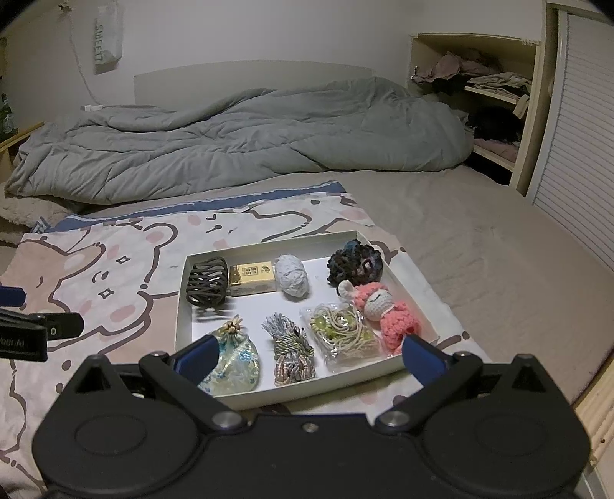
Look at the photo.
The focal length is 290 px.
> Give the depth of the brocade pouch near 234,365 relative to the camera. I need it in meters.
0.317 meters.
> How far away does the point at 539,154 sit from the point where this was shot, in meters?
0.741 meters.
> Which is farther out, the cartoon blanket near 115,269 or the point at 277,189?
The point at 277,189.
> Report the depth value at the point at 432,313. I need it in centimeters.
40.0 centimeters.
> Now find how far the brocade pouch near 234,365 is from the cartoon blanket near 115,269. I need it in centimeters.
36.8 centimeters.
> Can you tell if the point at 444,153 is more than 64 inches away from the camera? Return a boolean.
False
